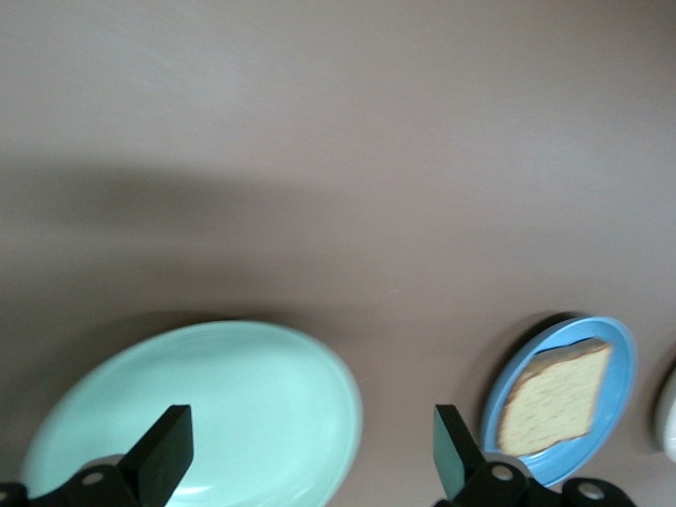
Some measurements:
please estimate depth for the pale green plate located at 264,400
Answer in millimetres. Format: JSON
Answer: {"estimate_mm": 286}
please estimate depth for the blue plate located at 619,349
Answer in millimetres. Format: JSON
Answer: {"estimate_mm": 420}
please estimate depth for point 454,475
Answer in millimetres. Format: JSON
Answer: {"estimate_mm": 121}
please estimate depth for point 453,212
Answer in millimetres. Format: JSON
Answer: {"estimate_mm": 314}
